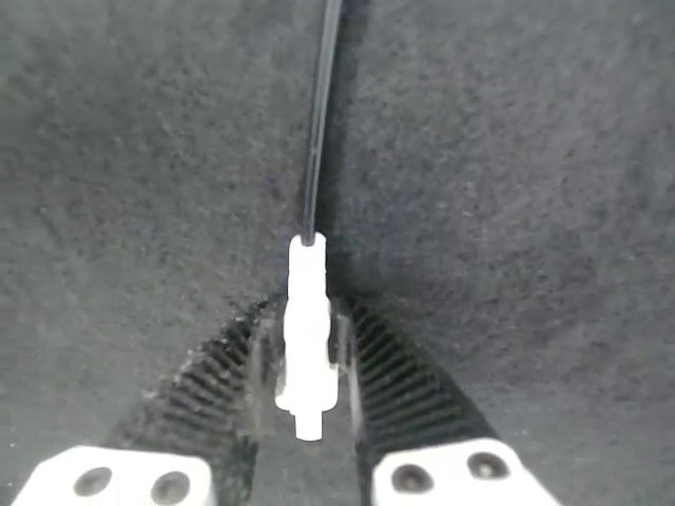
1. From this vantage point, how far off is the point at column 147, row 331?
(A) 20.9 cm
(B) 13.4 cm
(B) 13.4 cm
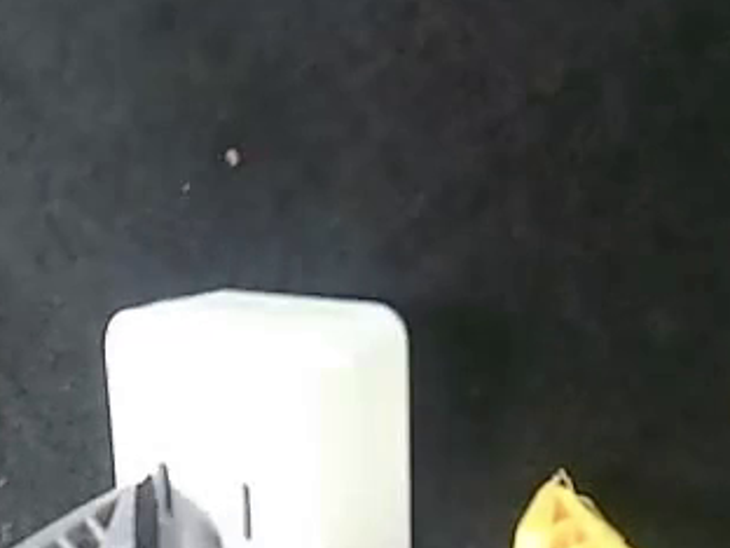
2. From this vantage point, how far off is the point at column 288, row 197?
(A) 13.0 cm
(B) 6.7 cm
(A) 13.0 cm
